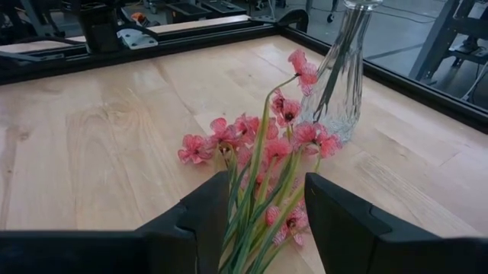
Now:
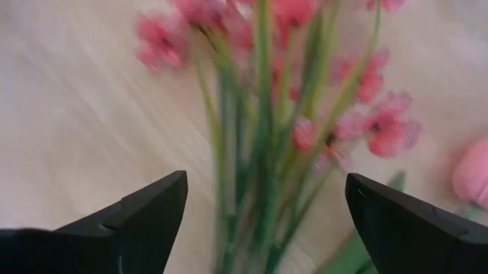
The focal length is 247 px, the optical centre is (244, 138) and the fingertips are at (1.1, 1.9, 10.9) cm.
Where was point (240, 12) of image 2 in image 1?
[246, 146]
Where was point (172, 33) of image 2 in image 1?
[202, 148]
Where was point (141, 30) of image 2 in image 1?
[186, 141]
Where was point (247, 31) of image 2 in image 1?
[248, 156]
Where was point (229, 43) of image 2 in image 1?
[237, 159]
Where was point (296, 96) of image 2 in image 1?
[271, 194]
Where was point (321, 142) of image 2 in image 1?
[283, 220]
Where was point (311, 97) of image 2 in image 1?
[281, 194]
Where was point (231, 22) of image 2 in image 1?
[240, 150]
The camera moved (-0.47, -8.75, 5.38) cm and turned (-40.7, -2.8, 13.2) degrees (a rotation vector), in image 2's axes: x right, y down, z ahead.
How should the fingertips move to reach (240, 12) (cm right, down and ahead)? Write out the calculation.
In image 1: (246, 146)
Lens distortion: small
Corrected for the turn = (246, 146) rotated by (40.7, 2.8, -13.2) degrees = (238, -62)
Shift in y = -62 − 12 = -74 px
Pixels from centre = -62 − 138 = -200 px
Depth = (focal length × move down − pixels from centre × move ahead) / shift = (247 × (-8.75) − (-200) × 5.38) / (-74) = (-2161.25 − (-1076)) / (-74) = -1085.25 / (-74) = 14.7 cm
Right of the camera = (x − centre x) × depth / focal length = (240 − 244) × 14.7 / 247 = -0.2 cm
Down from the camera = (y − centre y) × depth / focal length = (12 − 138) × 14.7 / 247 = -7.5 cm
Offset = (right, down, depth) − fingertips = (-0.2, -7.5, 14.7) − (1.1, 1.9, 10.9) = (-1.3, -9.4, 3.8) cm
Between the fingers? no
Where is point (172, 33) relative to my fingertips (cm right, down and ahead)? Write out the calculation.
In image 1: (202, 148)
Lens distortion: small
Corrected for the turn = (202, 148) rotated by (40.7, 2.8, -13.2) degrees = (186, -43)
Shift in y = -43 − 33 = -76 px
Pixels from centre = -43 − 138 = -181 px
Depth = (focal length × move down − pixels from centre × move ahead) / shift = (247 × (-8.75) − (-181) × 5.38) / (-76) = (-2161.25 − (-973.78)) / (-76) = -1187.47 / (-76) = 15.6 cm
Right of the camera = (x − centre x) × depth / focal length = (172 − 244) × 15.6 / 247 = -4.5 cm
Down from the camera = (y − centre y) × depth / focal length = (33 − 138) × 15.6 / 247 = -6.6 cm
Offset = (right, down, depth) − fingertips = (-4.5, -6.6, 15.6) − (1.1, 1.9, 10.9) = (-5.6, -8.5, 4.7) cm
Between the fingers? no
